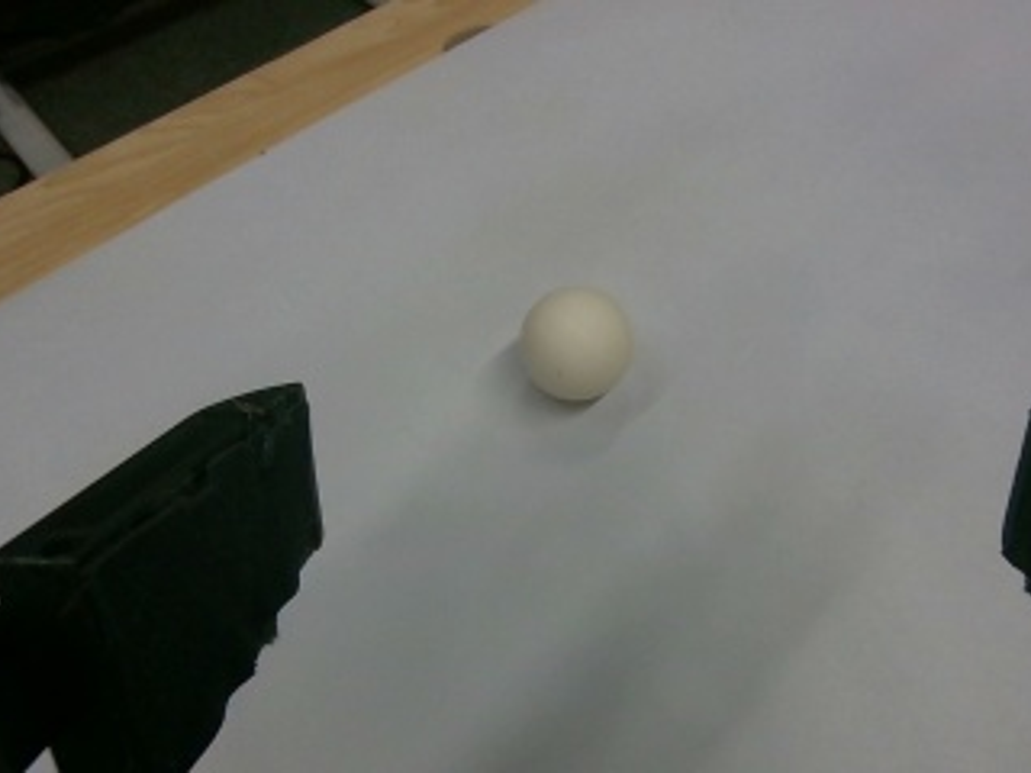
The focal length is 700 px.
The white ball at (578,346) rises 0.04 metres from the work surface.
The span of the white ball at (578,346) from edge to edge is 0.04 metres.
